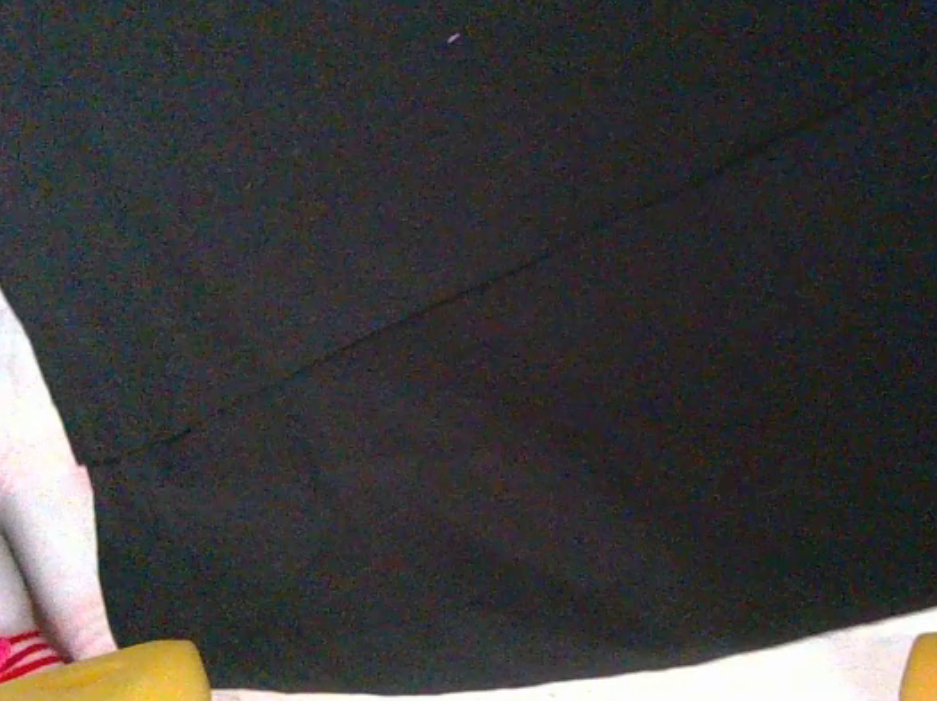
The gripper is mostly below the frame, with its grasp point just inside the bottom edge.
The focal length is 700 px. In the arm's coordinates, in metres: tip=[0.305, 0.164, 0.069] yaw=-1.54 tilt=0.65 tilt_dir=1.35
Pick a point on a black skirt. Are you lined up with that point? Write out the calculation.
Black skirt: pixel (506, 333)
Spot straight below the gripper: (726, 514)
Gap right in the image ≈ -0.053 m
Gap up in the image ≈ 0.031 m
Image right, in the arm's axes = (cos(yaw), sin(yaw)) = (cos(-1.54), sin(-1.54)) = (0.031, -1.000)
Image up, in the arm's axes = (-sin(yaw), cos(yaw)) = (1.000, 0.031)
Move = gap right · image right + gap up · image up = -0.053 · (0.031, -1.000) + 0.031 · (1.000, 0.031) = (0.029, 0.054) m
New position = tip + move = (0.305, 0.164) + (0.029, 0.054) = (0.334, 0.218) m
Distance to move = √(0.029² + 0.054²) = 0.061 m
Lined up (within 0.02 m)? 0.061 ≥ 0.02, so no
